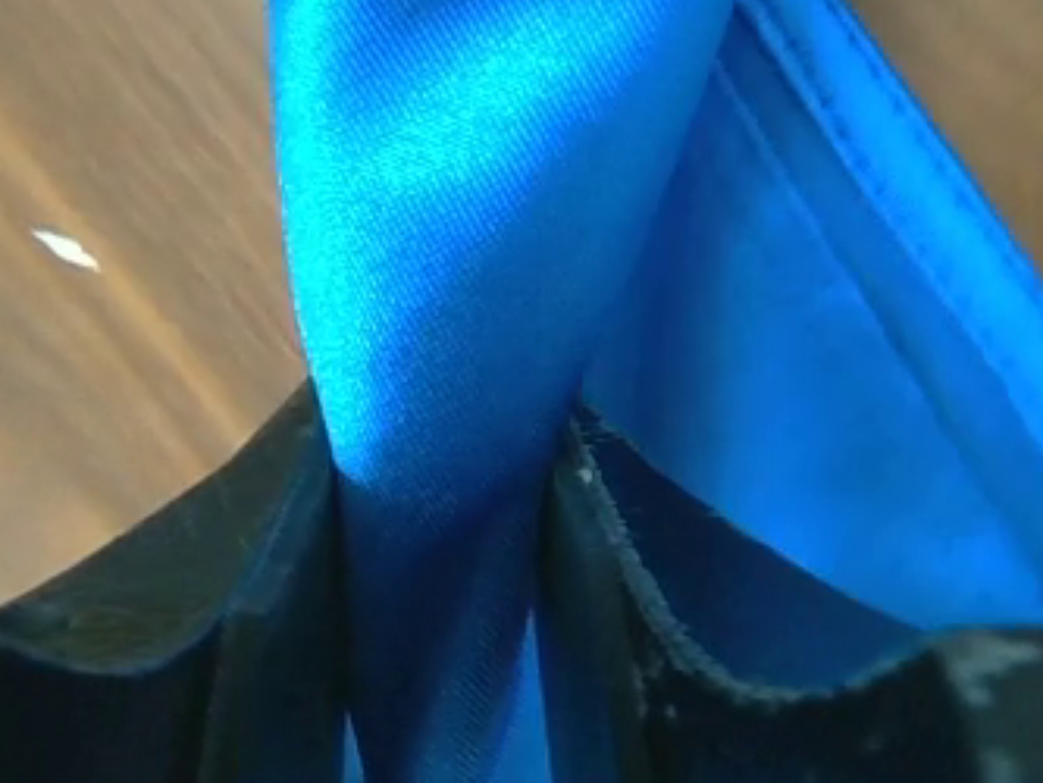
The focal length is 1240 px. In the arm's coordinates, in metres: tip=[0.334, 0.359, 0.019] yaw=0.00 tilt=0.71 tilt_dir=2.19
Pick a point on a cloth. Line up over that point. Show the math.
Cloth: at (512, 36)
Going straight down, the gripper lands at: (484, 358)
Offset right in the picture: about 0.021 m
Offset up in the picture: about 0.048 m
Picture right, in the arm's axes = (cos(yaw), sin(yaw)) = (cos(0.00), sin(0.00)) = (1.000, 0.000)
Picture up, in the arm's axes = (-sin(yaw), cos(yaw)) = (0.000, 1.000)
Move = offset right * picture right + offset up * picture up = 0.021 * (1.000, 0.000) + 0.048 * (0.000, 1.000) = (0.021, 0.048) m
New position = tip + move = (0.334, 0.359) + (0.021, 0.048) = (0.355, 0.407) m
Distance to move = sqrt(0.021^2 + 0.048^2) = 0.052 m
Lined up before the move (within 0.02 m)? 0.052 >= 0.02, so no
